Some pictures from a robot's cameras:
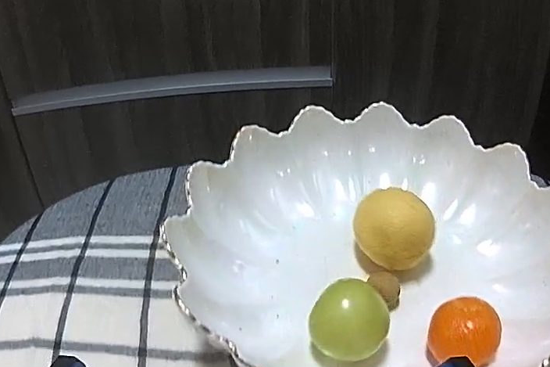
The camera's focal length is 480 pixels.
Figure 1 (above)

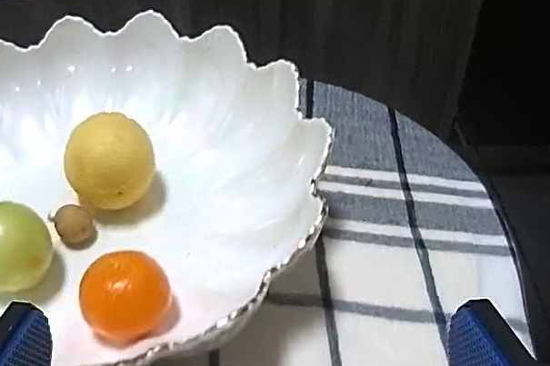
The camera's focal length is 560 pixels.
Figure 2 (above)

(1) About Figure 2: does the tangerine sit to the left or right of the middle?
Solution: left
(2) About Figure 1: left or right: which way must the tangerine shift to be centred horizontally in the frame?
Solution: left
